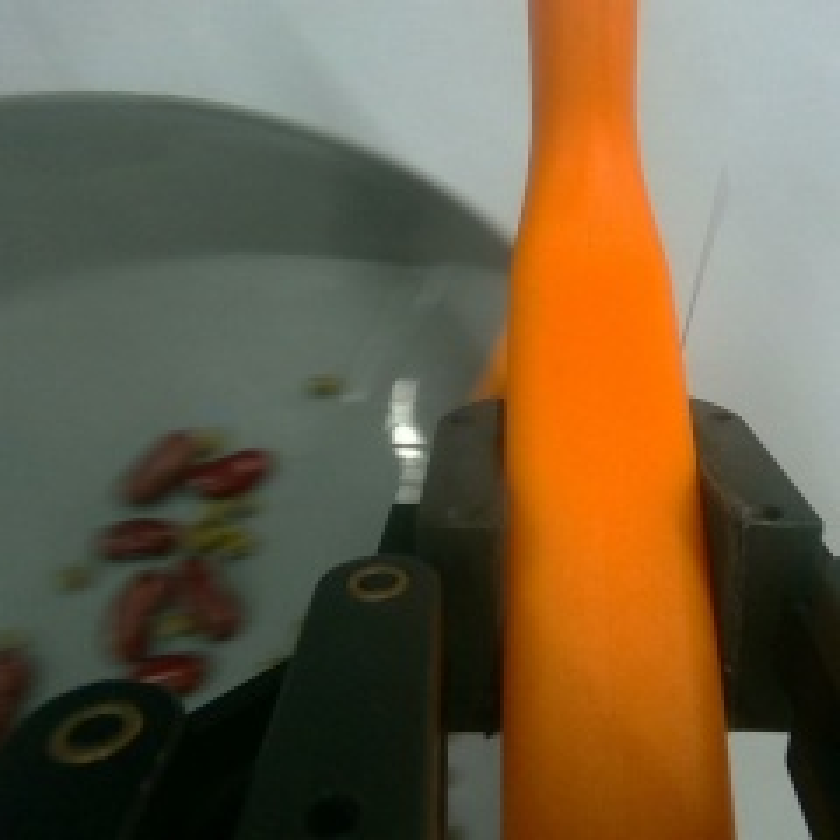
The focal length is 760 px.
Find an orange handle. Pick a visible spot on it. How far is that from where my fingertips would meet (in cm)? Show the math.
Where the fingertips would meet: at (577, 463), depth ≈ 11.2 cm
Orange handle: at (614, 698), depth ≈ 7.4 cm
Forward = object depth - fingertip depth = 7.4 - 11.2 = -3.8 cm
Right of the fingertips ≈ 0.1 cm
Down from the fingertips ≈ 2.1 cm
Straight-line distance = sqrt(forward^2 + right^2 + down^2) = sqrt((-3.8)^2 + 0.1^2 + 2.1^2) = 4.3 cm
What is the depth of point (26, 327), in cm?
17.2
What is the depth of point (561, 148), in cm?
11.7
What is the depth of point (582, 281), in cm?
10.3
